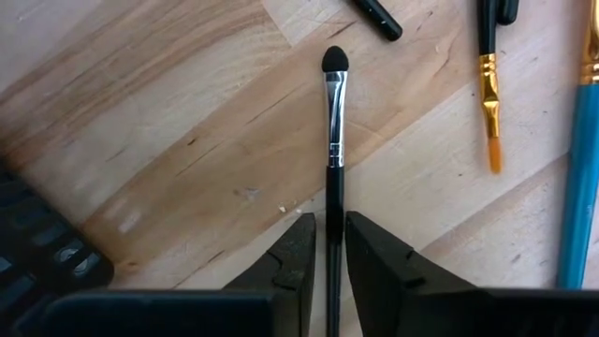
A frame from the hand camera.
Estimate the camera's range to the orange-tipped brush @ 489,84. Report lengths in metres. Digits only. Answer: 0.097
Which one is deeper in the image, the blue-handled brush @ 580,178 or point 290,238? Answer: blue-handled brush @ 580,178
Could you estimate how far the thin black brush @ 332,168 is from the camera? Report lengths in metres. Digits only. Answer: 0.104
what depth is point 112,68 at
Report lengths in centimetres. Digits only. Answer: 9.2
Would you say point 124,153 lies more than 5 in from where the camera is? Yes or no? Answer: no
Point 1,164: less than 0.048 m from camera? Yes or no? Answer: no
